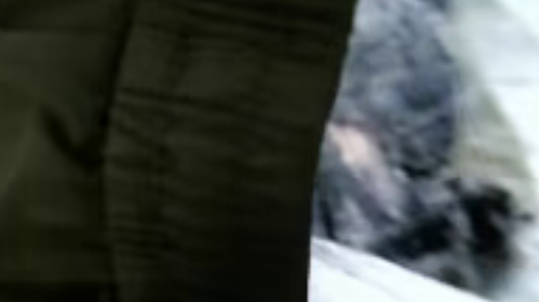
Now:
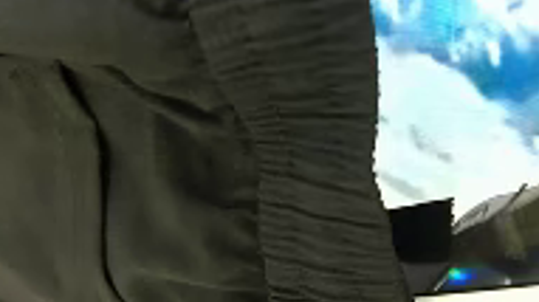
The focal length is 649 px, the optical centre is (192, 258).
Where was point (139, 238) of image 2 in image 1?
out of view
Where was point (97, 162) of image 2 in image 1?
out of view
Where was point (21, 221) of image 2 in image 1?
out of view
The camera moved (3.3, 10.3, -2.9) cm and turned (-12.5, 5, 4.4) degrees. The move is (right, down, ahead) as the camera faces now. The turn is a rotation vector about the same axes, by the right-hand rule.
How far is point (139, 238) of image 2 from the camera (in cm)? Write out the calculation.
Same point in image 1: out of view, so can't triangulate
Depth ≈ 23.1 cm
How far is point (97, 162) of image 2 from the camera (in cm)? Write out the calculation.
Same point in image 1: out of view, so can't triangulate
Depth ≈ 22.9 cm
